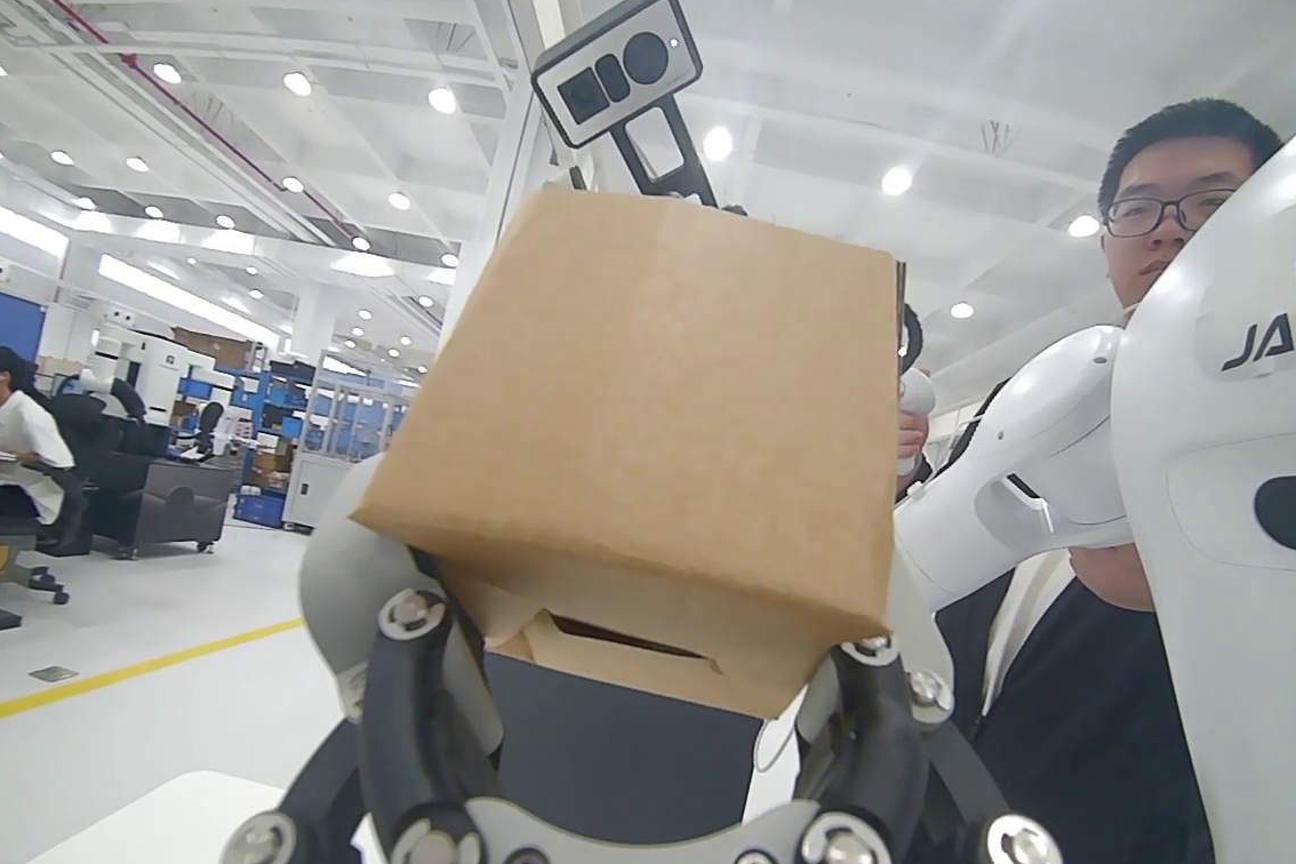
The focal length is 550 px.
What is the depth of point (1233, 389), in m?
0.15
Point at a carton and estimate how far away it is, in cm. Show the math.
Pixel: (644, 455)
Edge pixels: (425, 386), (891, 503)
Size in the image = √((891 - 425)² + (503 - 386)²) = 480 px
Real size ≈ 8.3 cm
Distance from the camera = focal length · real size / size in the image = 550 · 8.3 / 480 = 9.5 cm
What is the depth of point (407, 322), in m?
6.27
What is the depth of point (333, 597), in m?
0.09
